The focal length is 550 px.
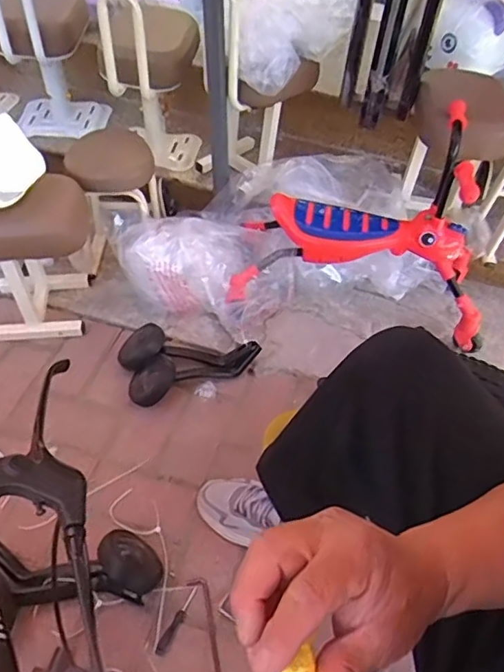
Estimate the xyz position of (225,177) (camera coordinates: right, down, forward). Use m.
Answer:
(-0.064, -0.383, 1.327)

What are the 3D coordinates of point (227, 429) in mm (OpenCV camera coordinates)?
(-48, 185, 1087)

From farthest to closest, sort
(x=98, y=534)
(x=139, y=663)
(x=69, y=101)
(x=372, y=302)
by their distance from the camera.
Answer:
(x=69, y=101) → (x=372, y=302) → (x=98, y=534) → (x=139, y=663)

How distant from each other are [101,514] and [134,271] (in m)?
0.48

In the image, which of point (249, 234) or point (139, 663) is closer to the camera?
point (139, 663)

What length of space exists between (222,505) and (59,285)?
65.1 cm

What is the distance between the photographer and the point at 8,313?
3.894 feet

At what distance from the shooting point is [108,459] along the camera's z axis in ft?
3.33

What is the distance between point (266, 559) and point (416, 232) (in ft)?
3.09

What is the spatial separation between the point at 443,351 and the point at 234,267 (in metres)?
0.61

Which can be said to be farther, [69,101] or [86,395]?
[69,101]

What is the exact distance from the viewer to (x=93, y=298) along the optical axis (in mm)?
1254

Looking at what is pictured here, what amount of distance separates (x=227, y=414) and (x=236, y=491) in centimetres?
19.3

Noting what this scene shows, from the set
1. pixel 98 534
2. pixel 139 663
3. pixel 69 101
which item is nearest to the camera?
pixel 139 663

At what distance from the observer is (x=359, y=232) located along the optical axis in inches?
45.48

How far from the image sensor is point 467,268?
4.357 feet

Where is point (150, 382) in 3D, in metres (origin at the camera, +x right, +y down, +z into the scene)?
(-0.194, 0.090, 1.065)

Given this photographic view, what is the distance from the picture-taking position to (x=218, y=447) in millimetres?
1064

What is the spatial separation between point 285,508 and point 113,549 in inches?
10.41

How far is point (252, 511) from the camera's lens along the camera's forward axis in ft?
2.91

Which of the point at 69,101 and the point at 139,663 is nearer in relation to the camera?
the point at 139,663

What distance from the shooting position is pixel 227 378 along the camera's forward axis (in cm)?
113.5

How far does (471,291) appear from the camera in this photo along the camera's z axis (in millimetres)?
1350
